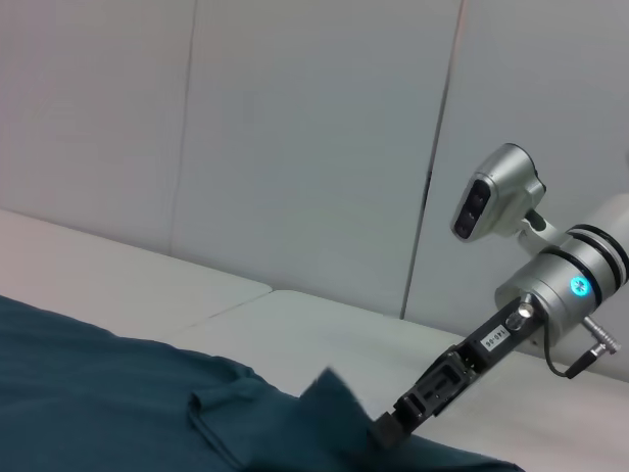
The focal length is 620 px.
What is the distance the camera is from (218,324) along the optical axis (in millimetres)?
729

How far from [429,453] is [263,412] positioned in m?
0.137

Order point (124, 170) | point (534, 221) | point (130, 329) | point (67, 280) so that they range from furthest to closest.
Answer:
point (124, 170)
point (67, 280)
point (130, 329)
point (534, 221)

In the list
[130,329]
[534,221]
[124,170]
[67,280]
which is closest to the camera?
[534,221]

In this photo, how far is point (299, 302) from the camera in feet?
2.830

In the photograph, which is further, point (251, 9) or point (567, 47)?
point (251, 9)

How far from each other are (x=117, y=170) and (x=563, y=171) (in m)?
0.673

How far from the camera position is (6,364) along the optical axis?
0.543m

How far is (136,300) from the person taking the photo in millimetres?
764

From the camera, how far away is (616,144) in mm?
736

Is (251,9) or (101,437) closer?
(101,437)

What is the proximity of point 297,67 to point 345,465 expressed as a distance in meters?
0.578

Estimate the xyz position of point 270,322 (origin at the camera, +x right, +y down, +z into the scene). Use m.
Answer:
(-0.054, 0.106, 0.762)

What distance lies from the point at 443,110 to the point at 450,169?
0.075 meters

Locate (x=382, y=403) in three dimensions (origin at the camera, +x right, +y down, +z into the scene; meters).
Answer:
(0.064, 0.159, 0.591)

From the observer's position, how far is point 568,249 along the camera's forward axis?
1.682 feet

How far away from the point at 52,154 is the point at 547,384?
849 millimetres

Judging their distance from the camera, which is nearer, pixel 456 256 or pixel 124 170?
pixel 456 256

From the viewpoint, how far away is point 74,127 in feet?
3.406

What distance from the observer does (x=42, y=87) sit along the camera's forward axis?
3.440 feet

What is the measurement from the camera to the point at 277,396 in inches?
21.28

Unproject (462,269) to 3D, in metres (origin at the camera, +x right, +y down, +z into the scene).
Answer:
(0.195, 0.044, 0.827)

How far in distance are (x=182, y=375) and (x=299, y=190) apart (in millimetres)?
396
